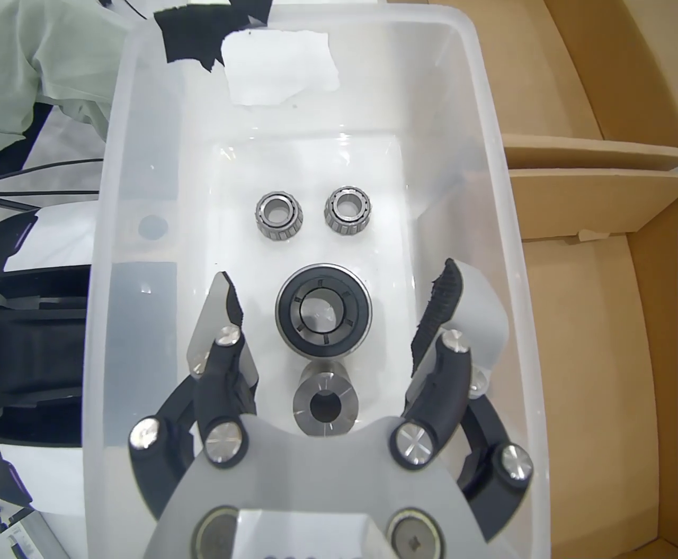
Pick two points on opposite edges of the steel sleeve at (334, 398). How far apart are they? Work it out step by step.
Physical size ≈ 3.6 cm
Edge pixels: (293, 398), (357, 398)
Apparent size = 357 - 293 = 64 px
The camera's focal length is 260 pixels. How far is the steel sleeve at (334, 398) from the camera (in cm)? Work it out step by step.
Depth = focal length · physical size / apparent size = 260 · 3.6 / 64 = 14.6 cm
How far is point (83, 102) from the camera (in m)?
0.384
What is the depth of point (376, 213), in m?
0.215
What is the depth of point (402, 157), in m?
0.221
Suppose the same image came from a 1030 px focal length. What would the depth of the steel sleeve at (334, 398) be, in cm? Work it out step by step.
Depth = focal length · physical size / apparent size = 1030 · 3.6 / 64 = 57.9 cm
